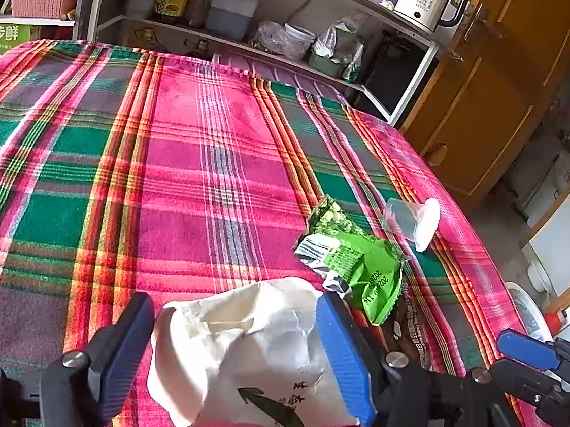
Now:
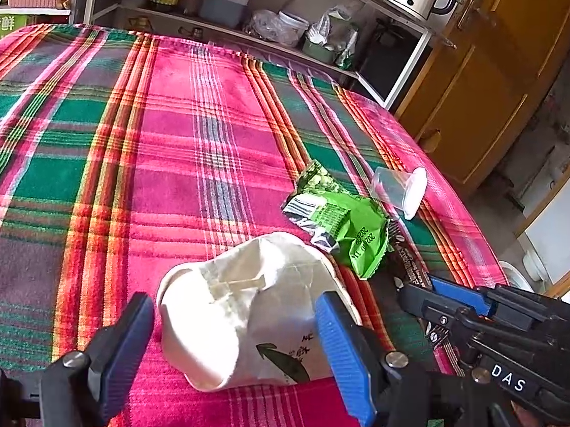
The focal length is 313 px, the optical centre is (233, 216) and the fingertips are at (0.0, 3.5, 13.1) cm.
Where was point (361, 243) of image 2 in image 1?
[374, 287]
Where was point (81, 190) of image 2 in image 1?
[85, 233]
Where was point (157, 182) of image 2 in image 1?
[164, 224]
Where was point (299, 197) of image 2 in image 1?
[311, 237]
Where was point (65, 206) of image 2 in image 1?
[67, 252]
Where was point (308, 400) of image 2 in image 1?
out of view
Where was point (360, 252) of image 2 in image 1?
[373, 296]
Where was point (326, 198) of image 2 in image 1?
[339, 239]
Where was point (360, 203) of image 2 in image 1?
[373, 245]
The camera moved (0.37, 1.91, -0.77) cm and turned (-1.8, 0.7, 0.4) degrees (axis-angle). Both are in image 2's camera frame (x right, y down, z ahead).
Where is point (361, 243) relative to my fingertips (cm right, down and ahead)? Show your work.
Same point in image 1: (374, 287)
Lens distortion: too large to triangulate
Estimated depth ≈ 17.4 cm
Right of the camera ≈ 7.6 cm
Down from the camera ≈ 1.6 cm
Offset = (right, down, depth) - fingertips = (7.6, 1.6, 17.4) - (0.0, 3.5, 13.1) = (7.6, -1.9, 4.3) cm
Between the fingers? no
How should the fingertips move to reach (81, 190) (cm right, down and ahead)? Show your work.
Same point in image 1: (85, 233)
Lens distortion: too large to triangulate
Estimated depth ≈ 15.6 cm
Right of the camera ≈ -8.2 cm
Down from the camera ≈ -1.4 cm
Offset = (right, down, depth) - fingertips = (-8.2, -1.4, 15.6) - (0.0, 3.5, 13.1) = (-8.2, -4.9, 2.5) cm
Between the fingers? no
